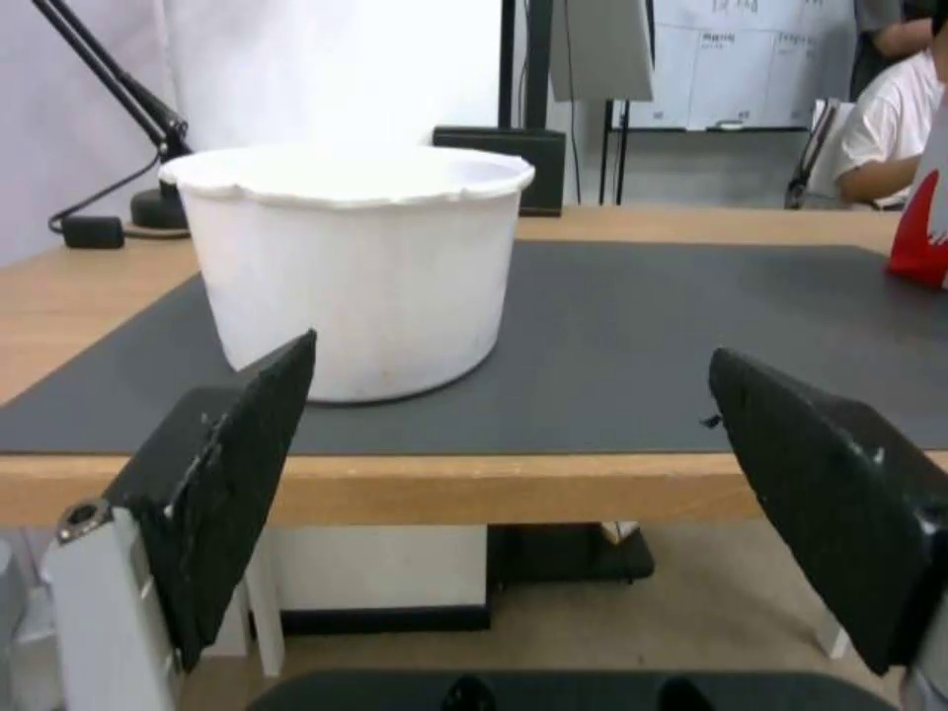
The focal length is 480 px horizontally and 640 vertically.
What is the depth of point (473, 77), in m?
0.806
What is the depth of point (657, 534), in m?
1.399
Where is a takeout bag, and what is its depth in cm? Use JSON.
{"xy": [919, 248], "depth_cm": 49.3}
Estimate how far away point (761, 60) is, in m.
2.669
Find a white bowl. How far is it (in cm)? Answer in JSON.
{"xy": [376, 250], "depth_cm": 24.0}
